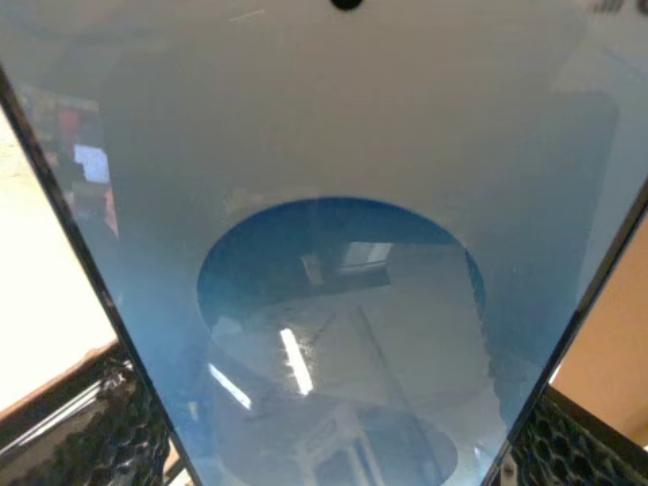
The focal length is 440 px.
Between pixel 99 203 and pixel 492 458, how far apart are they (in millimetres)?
92

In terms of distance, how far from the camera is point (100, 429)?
8.0 cm

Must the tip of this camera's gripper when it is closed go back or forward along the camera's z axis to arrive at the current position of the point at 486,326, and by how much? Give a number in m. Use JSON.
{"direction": "back", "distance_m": 0.021}

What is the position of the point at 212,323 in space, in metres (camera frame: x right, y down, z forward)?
(-0.019, 0.014, 0.077)

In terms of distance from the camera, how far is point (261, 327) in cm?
7.7

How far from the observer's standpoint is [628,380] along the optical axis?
0.817m

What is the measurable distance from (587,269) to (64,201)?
0.264 ft

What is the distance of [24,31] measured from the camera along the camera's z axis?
52 millimetres

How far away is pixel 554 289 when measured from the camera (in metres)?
0.069

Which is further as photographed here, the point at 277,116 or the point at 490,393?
the point at 490,393

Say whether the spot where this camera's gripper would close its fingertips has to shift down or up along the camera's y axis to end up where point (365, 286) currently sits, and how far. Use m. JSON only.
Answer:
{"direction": "up", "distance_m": 0.027}

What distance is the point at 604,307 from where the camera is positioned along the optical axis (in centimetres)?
79.5

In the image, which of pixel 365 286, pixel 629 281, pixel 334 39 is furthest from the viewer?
pixel 629 281

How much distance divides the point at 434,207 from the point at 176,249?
0.130 feet

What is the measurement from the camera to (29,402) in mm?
415

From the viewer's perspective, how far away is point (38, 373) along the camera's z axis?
15.43 inches

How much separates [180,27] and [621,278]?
91.2 centimetres

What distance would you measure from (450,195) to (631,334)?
936 mm

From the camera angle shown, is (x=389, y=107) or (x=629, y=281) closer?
(x=389, y=107)

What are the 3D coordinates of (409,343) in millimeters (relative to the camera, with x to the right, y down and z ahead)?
(15, 18, 78)

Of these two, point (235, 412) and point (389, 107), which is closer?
point (389, 107)

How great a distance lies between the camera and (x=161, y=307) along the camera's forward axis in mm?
76

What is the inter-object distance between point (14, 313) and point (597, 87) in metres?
0.366

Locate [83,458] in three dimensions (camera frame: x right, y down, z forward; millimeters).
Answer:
(-40, 36, 75)

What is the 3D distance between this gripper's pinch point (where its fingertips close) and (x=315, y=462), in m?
0.018

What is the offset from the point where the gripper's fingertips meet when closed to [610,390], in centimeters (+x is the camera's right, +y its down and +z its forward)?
(57.1, 26.3, 74.4)

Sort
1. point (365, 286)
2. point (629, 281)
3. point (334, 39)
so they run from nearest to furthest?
point (334, 39), point (365, 286), point (629, 281)
